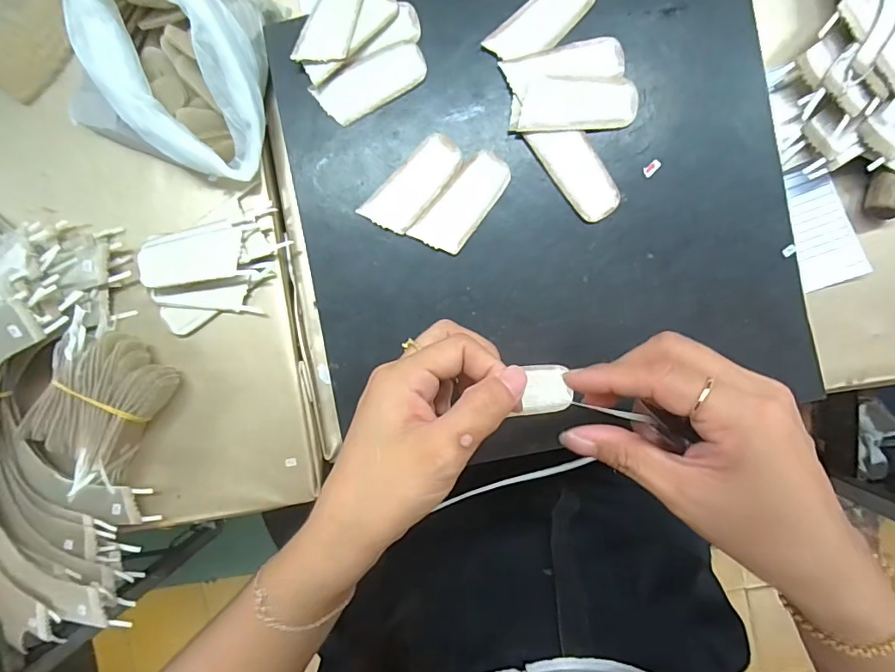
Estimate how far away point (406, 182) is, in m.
0.304
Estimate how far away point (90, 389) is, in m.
0.302
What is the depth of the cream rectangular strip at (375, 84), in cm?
30.5
